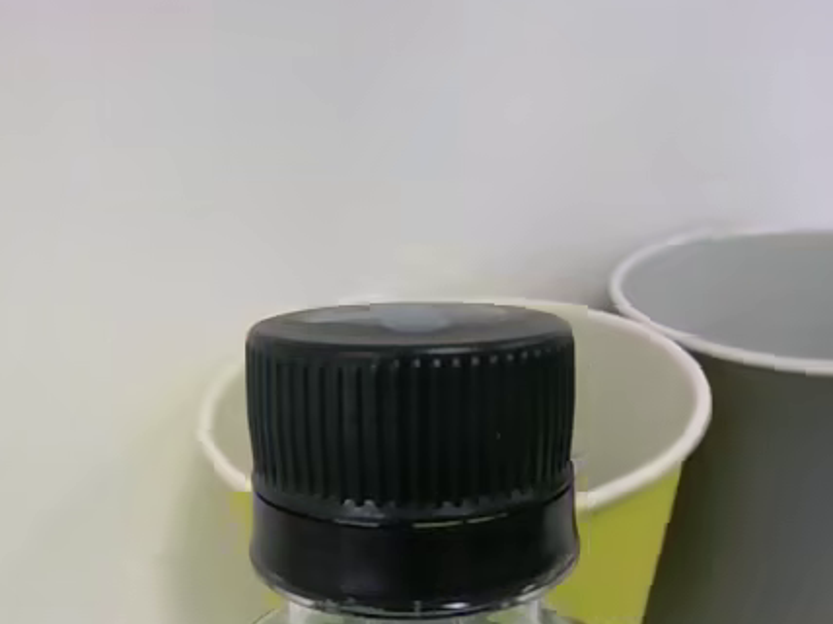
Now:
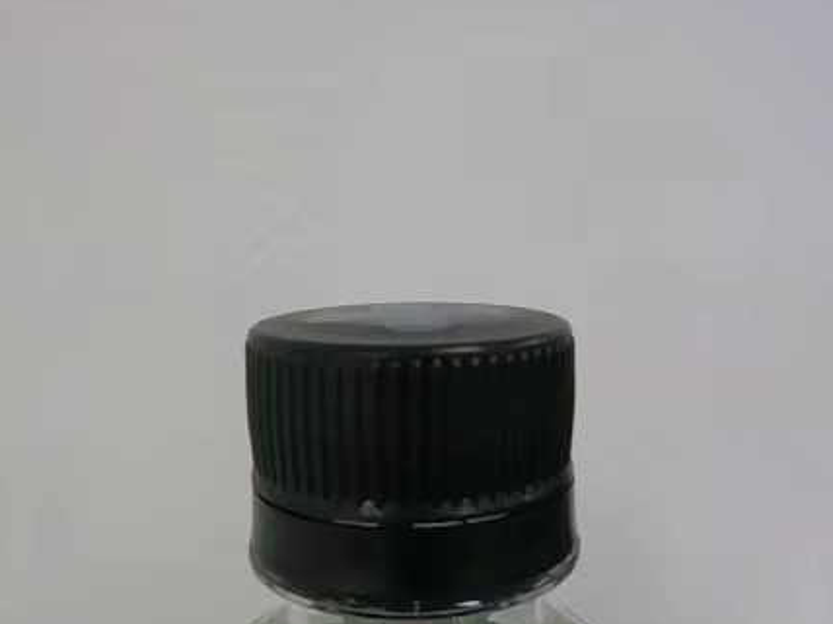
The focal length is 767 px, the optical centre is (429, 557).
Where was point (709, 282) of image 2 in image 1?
out of view
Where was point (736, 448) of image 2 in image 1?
out of view
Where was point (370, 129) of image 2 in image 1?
out of view
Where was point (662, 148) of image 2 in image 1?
out of view
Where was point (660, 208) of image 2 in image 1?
out of view
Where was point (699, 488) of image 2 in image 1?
[820, 36]
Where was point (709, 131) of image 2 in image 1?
out of view
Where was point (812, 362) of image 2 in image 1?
out of view
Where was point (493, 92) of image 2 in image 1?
out of view
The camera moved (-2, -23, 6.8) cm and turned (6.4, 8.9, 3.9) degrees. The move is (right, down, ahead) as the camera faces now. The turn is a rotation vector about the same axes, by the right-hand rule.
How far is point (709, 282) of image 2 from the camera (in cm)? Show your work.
Same point in image 1: out of view, so can't triangulate
Depth by eye ~ 39.7 cm
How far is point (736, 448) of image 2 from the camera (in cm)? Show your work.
Same point in image 1: out of view, so can't triangulate
Depth by eye ~ 45.2 cm
